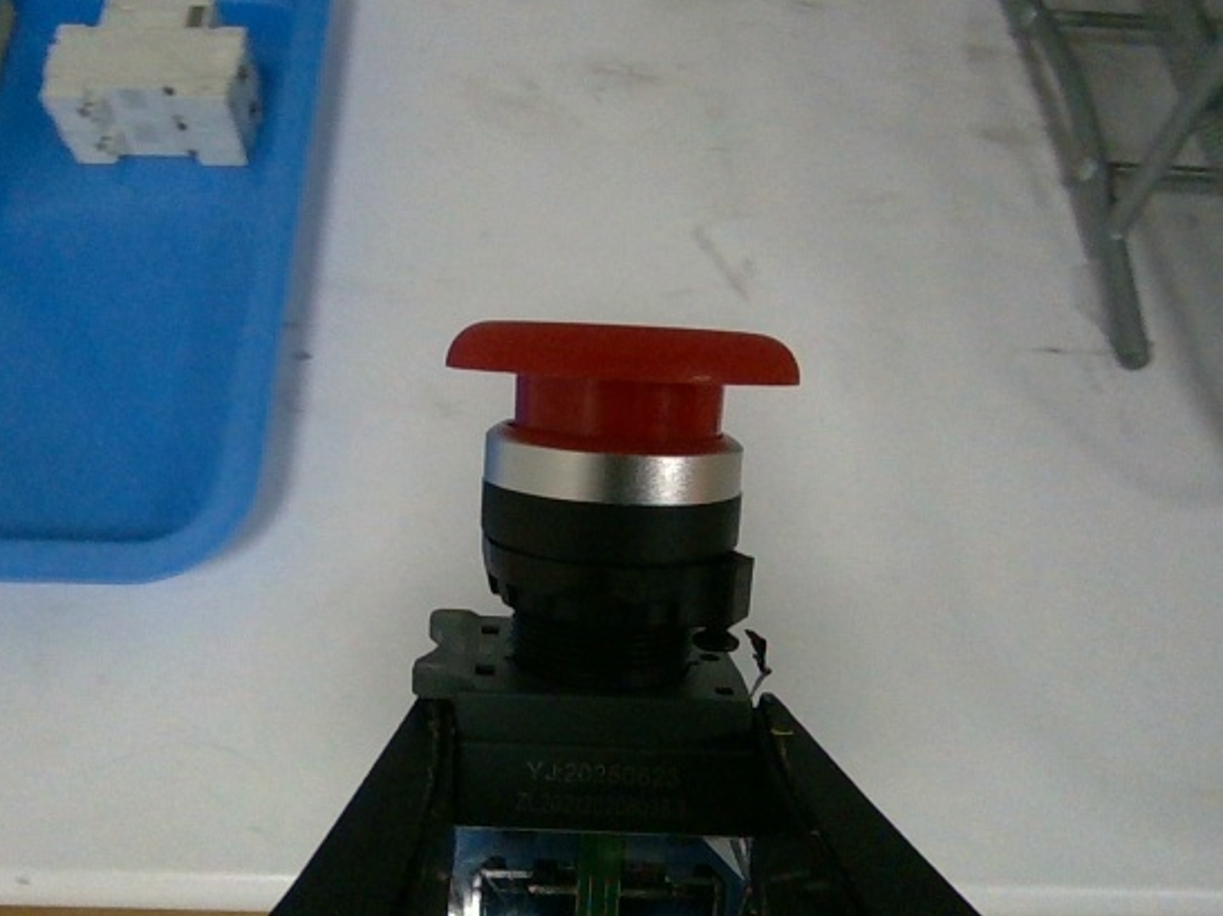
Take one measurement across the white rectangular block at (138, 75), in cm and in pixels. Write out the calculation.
True size ~ 8.3 cm
Edge pixels: (43, 74), (256, 78)
Size in pixels = sqrt((256 - 43)**2 + (78 - 74)**2) = 213 px
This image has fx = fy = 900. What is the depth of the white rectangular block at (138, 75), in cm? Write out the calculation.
Distance = focal length * true size / size in pixels = 900 * 8.3 / 213 = 35.1 cm
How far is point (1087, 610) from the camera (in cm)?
31.1
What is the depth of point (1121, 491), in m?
0.332
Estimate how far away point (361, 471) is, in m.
0.323
